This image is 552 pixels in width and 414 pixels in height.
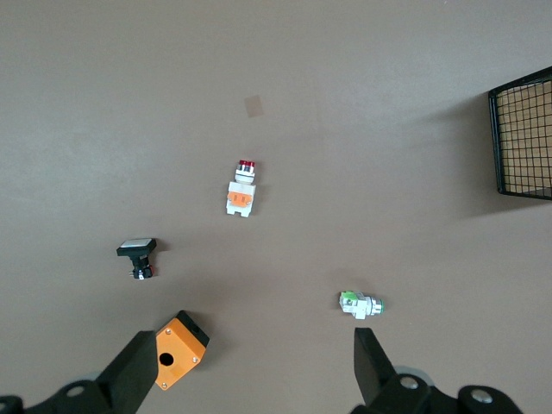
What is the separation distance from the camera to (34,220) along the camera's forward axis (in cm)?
53.0

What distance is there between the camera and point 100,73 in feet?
1.63

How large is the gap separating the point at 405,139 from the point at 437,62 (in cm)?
11.7

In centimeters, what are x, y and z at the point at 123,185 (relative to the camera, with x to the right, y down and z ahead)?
(-24.2, -3.9, 52.0)

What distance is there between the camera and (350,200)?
514 millimetres

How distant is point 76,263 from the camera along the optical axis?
1.770 feet

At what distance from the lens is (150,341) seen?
0.14 meters

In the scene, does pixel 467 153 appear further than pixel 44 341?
No

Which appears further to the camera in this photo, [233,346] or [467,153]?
[233,346]

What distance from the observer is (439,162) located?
19.80 inches

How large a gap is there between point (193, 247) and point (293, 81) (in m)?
0.30

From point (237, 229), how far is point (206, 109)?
188mm

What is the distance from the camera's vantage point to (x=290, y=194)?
0.52 metres

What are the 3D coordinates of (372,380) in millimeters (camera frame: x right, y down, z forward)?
(34, 62, 121)

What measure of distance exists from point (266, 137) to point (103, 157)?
0.25 m

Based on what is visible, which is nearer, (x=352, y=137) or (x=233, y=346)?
(x=352, y=137)

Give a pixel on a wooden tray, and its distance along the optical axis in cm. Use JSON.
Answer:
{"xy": [521, 137], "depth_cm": 48.8}

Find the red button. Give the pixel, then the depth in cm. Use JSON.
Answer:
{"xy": [241, 187], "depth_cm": 48.7}

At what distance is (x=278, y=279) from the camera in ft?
1.75
